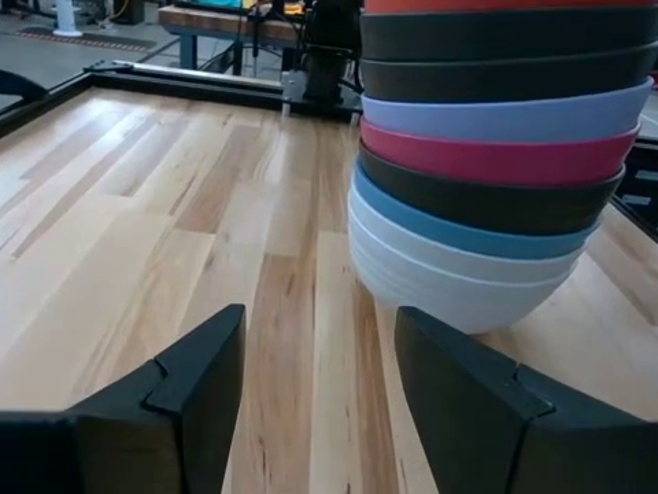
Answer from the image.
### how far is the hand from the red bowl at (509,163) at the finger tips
0.144 meters

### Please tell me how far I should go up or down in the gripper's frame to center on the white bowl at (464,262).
0.027 meters down

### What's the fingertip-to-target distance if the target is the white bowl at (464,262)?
0.140 meters

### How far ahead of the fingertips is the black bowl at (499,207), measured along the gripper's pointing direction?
0.111 meters

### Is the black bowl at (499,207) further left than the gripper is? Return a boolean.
false

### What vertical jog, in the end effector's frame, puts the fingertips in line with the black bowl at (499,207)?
0.002 meters up

